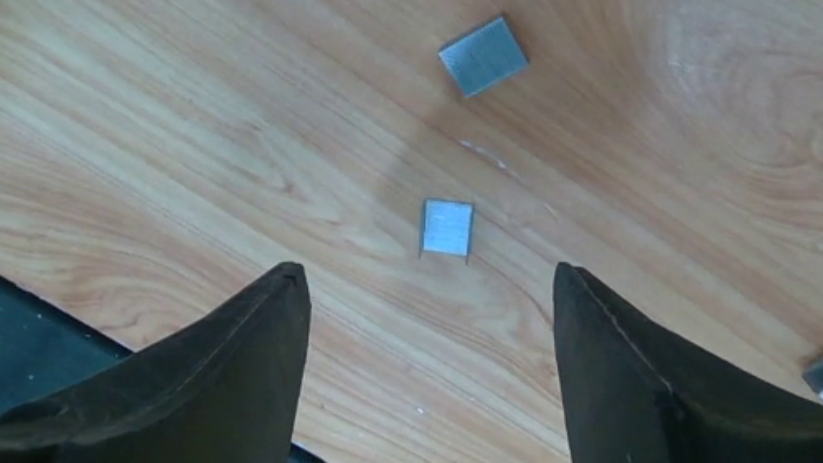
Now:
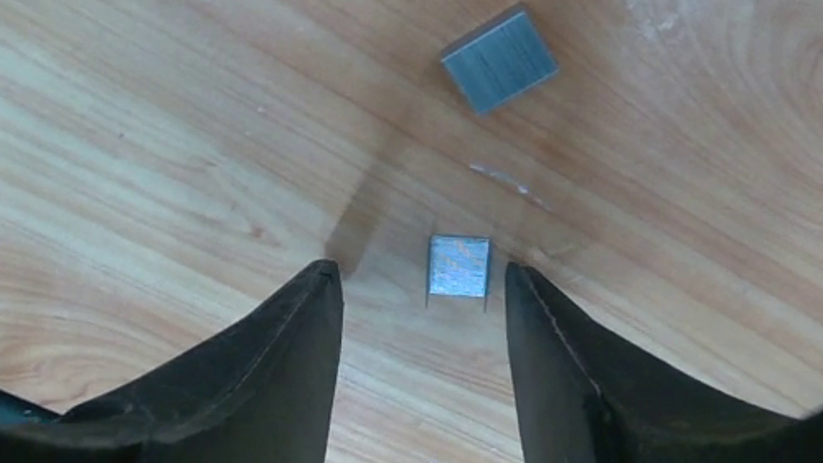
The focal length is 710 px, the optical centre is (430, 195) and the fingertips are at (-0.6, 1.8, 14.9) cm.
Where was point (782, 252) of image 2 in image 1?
[713, 232]
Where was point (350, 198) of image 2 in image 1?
[363, 163]
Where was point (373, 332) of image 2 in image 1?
[374, 280]
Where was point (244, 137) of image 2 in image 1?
[285, 108]
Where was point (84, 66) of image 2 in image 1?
[169, 45]
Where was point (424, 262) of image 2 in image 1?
[419, 222]
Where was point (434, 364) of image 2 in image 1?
[423, 314]
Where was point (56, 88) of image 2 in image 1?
[146, 60]
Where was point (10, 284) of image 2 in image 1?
[89, 220]
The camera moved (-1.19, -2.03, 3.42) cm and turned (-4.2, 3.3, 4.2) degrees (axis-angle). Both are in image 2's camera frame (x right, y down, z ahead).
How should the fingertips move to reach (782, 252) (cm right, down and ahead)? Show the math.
Match in image 1: (713, 232)
Lens distortion: small
Without the rotation = (713, 232) rotated by (4.2, -3.3, -4.2) degrees = (667, 161)
Disparity in x = 667 - 782 = -115 px
Pixels from centre = 667 - 430 = 237 px
Depth = (focal length * move right - pixels from centre * move ahead) / disparity = (710 * (-1.19) - 237 * 3.42) / (-115) = (-844.9 - 810.54) / (-115) = -1655.44 / (-115) = 14.4 cm
Right of the camera = (x - centre x) * depth / focal length = (782 - 430) * 14.4 / 710 = 7.1 cm
Down from the camera = (y - centre y) * depth / focal length = (252 - 195) * 14.4 / 710 = 1.2 cm
Offset = (right, down, depth) - fingertips = (7.1, 1.2, 14.4) - (-0.6, 1.8, 14.9) = (7.7, -0.6, -0.5) cm
Would closing now pinch that exact spot? no
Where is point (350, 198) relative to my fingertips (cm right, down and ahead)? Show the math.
Match in image 1: (363, 163)
Lens distortion: small
Without the rotation = (363, 163) rotated by (4.2, -3.3, -4.2) degrees = (317, 117)
Disparity in y = 117 - 198 = -81 px
Pixels from centre = 117 - 195 = -78 px
Depth = (focal length * move down - pixels from centre * move ahead) / disparity = (710 * (-2.03) - (-78) * 3.42) / (-81) = (-1441.3 - (-266.76)) / (-81) = -1174.54 / (-81) = 14.5 cm
Right of the camera = (x - centre x) * depth / focal length = (350 - 430) * 14.5 / 710 = -1.6 cm
Down from the camera = (y - centre y) * depth / focal length = (198 - 195) * 14.5 / 710 = 0.1 cm
Offset = (right, down, depth) - fingertips = (-1.6, 0.1, 14.5) - (-0.6, 1.8, 14.9) = (-1.0, -1.7, -0.4) cm
Would closing now pinch that exact spot? maybe
